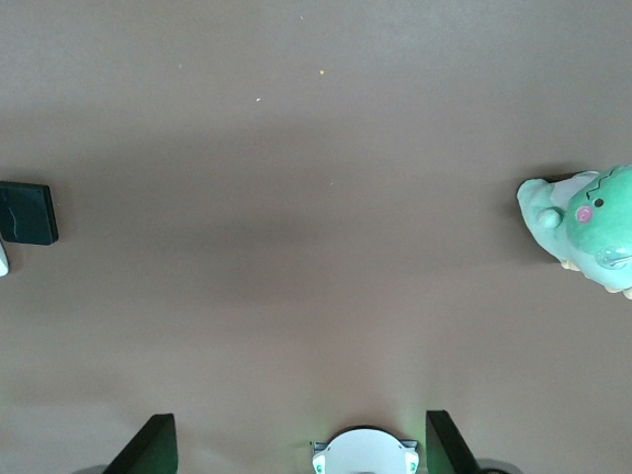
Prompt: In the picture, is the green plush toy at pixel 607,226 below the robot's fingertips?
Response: No.

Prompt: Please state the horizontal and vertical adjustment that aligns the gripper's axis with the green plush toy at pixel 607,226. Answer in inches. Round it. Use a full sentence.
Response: Aligning the claw with the green plush toy at pixel 607,226 in the end effector's frame takes 11 inches to the right and 3 inches up.

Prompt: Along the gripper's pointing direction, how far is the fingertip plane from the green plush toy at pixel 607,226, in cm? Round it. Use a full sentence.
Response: In the pointing direction, the distance still to close between the jaws and the green plush toy at pixel 607,226 is 24 centimeters.

